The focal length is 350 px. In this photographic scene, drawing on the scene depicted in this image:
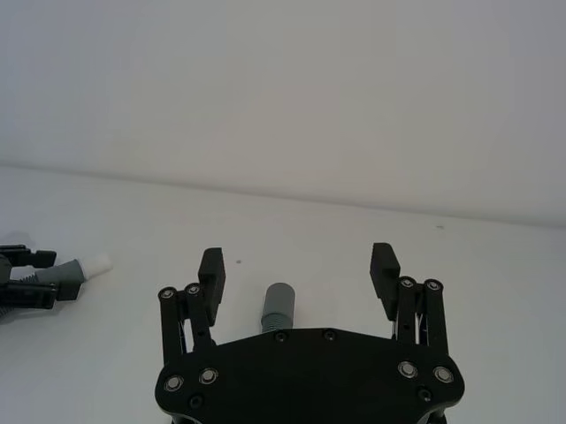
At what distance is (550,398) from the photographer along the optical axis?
0.847 feet

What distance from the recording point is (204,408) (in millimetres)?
95

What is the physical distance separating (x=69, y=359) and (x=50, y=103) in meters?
0.382

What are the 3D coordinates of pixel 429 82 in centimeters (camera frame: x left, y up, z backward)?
(-16.1, 14.4, -38.5)

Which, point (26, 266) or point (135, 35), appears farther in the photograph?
point (135, 35)

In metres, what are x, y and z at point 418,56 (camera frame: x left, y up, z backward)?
(-0.145, 0.167, -0.372)

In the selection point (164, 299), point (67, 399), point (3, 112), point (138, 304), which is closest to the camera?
point (164, 299)

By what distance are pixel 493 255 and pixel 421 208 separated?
4.27 inches

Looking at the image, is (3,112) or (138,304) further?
(3,112)

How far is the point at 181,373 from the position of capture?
105 millimetres

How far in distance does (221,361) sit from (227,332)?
0.204 metres

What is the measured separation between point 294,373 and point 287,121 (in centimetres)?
37.5

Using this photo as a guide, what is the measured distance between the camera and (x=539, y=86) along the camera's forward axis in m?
0.367

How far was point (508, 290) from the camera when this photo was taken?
1.163ft

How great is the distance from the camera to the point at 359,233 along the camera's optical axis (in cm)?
42.5

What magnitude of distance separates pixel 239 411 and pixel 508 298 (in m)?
0.346

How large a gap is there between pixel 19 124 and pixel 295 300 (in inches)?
19.61

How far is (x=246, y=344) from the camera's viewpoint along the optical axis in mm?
113

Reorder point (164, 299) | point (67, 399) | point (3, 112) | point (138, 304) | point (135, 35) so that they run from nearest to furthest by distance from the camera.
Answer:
1. point (164, 299)
2. point (67, 399)
3. point (138, 304)
4. point (135, 35)
5. point (3, 112)

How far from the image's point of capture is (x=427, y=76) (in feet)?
1.251

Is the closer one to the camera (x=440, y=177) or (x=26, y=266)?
(x=26, y=266)

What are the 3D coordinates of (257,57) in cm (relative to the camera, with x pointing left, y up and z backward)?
(3.1, 18.0, -40.5)

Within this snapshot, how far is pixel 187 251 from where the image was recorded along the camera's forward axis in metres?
0.388
